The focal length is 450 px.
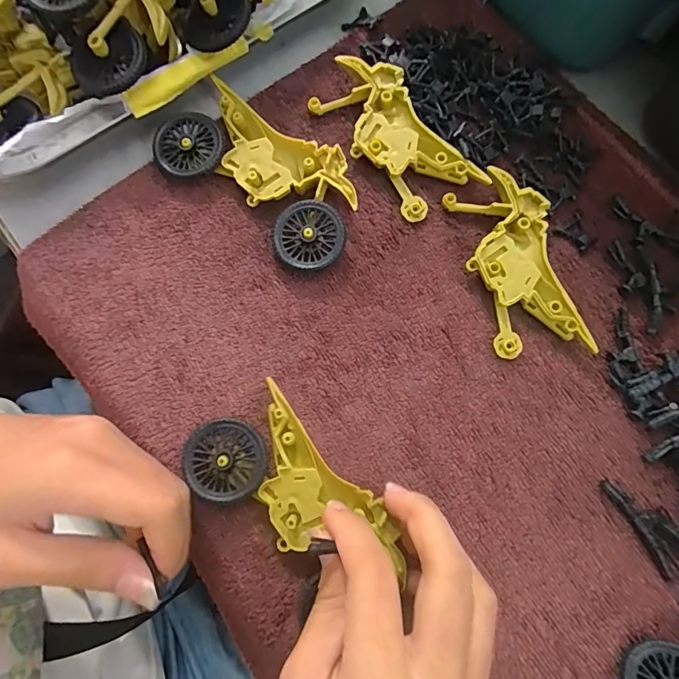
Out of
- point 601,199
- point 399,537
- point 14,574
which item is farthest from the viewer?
point 601,199

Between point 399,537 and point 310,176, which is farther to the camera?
point 310,176

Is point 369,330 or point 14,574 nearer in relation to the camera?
point 14,574

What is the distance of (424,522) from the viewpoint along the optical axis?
0.574ft

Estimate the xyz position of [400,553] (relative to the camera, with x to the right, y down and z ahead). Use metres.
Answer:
(0.027, 0.096, 0.202)

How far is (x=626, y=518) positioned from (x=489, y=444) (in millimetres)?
73

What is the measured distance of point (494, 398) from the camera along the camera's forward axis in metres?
0.229

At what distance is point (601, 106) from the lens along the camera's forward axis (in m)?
0.270

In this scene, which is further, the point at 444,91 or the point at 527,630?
the point at 444,91

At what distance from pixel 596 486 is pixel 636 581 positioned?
44 mm

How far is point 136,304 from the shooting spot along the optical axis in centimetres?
23.3

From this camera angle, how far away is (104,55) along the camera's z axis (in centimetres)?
22.3

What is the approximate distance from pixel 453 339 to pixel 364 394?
0.182ft

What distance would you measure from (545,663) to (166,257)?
267 mm

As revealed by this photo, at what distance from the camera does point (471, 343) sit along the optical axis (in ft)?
0.771

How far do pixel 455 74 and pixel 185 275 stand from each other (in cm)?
19.3

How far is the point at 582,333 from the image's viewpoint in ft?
0.749

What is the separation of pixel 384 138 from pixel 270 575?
233 mm

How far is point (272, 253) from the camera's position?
0.241m

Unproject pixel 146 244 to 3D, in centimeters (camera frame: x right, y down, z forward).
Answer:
(-10.4, -5.1, 24.0)

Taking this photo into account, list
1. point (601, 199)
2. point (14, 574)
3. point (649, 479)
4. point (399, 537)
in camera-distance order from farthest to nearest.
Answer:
point (601, 199) > point (649, 479) > point (399, 537) > point (14, 574)

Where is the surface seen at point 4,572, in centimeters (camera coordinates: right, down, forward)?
(-12.3, 8.6, 16.4)

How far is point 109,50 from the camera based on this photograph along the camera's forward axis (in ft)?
0.729
